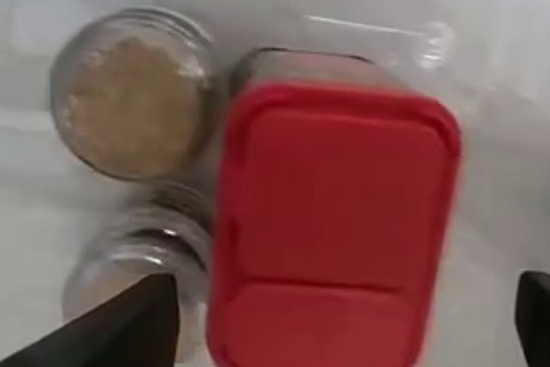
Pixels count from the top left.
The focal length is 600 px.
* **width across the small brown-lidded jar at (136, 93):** 39 mm
